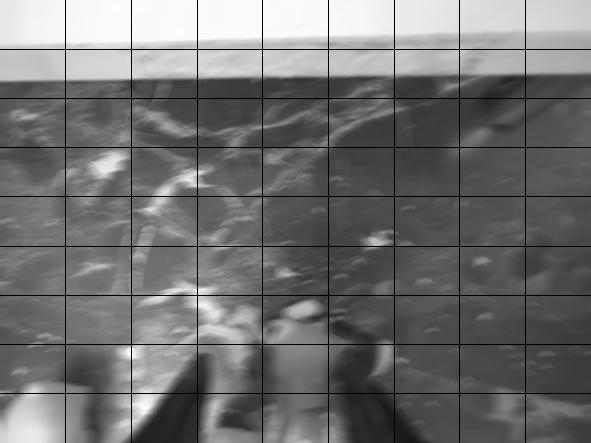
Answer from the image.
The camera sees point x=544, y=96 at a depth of 0.127 meters.
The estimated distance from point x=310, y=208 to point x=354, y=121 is 0.053 meters.
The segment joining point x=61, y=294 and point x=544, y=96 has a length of 0.260 meters.
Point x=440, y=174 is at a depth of 0.142 meters.
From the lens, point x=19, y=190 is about 0.133 meters away.
